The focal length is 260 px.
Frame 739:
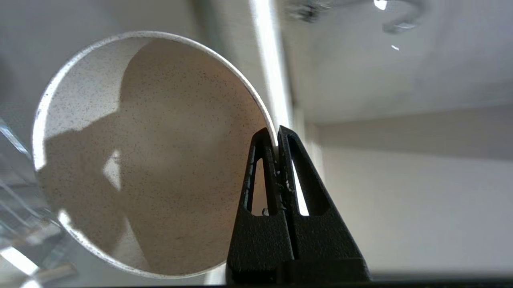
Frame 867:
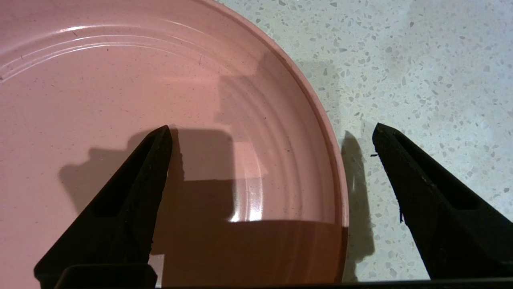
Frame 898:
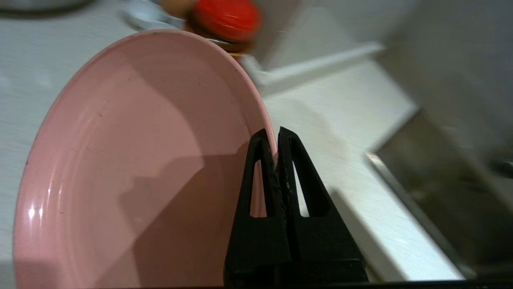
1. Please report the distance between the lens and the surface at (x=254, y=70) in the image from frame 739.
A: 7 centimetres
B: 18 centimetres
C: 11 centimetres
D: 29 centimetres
D: 29 centimetres
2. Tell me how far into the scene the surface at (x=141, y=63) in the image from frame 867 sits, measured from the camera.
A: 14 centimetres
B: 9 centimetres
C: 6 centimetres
A: 14 centimetres
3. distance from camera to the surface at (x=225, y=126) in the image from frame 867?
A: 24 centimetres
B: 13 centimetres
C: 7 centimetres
B: 13 centimetres
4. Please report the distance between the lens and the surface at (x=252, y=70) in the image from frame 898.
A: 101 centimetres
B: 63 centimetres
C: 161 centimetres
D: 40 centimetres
D: 40 centimetres
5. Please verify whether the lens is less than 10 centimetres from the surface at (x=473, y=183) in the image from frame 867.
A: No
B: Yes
A: No
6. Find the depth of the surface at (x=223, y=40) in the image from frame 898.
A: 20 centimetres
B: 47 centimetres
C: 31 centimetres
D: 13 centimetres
C: 31 centimetres
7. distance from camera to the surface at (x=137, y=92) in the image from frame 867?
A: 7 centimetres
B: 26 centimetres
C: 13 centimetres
C: 13 centimetres
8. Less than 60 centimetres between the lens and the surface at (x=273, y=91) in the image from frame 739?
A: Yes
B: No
A: Yes
